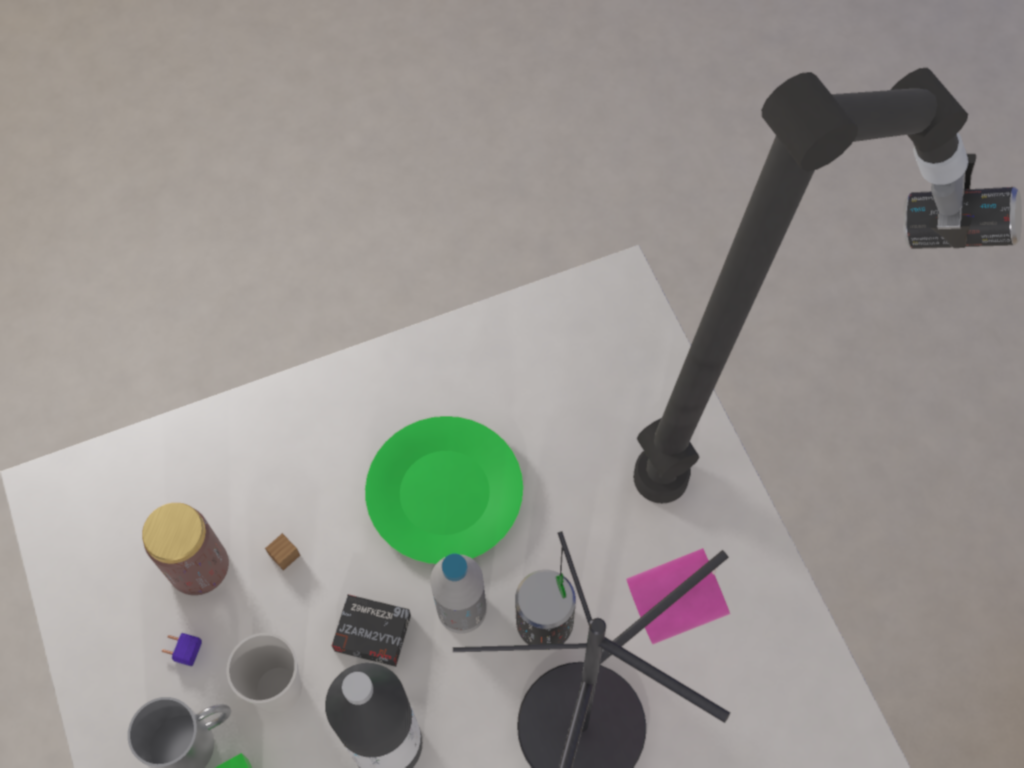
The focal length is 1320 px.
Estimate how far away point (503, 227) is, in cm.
290.5
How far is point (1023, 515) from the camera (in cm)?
259.6
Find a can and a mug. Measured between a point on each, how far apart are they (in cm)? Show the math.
Can: pixel (544, 609), depth ~ 158.8 cm
Mug: pixel (688, 606), depth ~ 141.3 cm
Gap in the image plane ~ 15.4 cm
Depth gap = 158.8 - 141.3 = 17.5 cm
Straight-line distance = sqrt(gap in the image plane**2 + depth gap**2) = sqrt(15.4**2 + 17.5**2) = 23.3 cm
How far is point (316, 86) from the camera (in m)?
3.082
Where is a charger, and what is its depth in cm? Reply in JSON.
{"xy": [185, 649], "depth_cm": 166.4}
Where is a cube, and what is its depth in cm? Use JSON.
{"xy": [282, 551], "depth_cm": 170.9}
